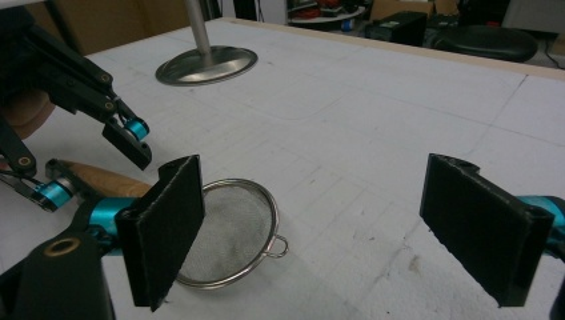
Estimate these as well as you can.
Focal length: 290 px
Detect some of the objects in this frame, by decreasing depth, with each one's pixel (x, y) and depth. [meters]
- black box: [407, 28], 1.600 m
- cardboard box: [97, 26], 1.590 m
- black round stool: [507, 44], 0.955 m
- metal stand: [204, 64], 0.403 m
- metal mesh strainer: [239, 228], 0.182 m

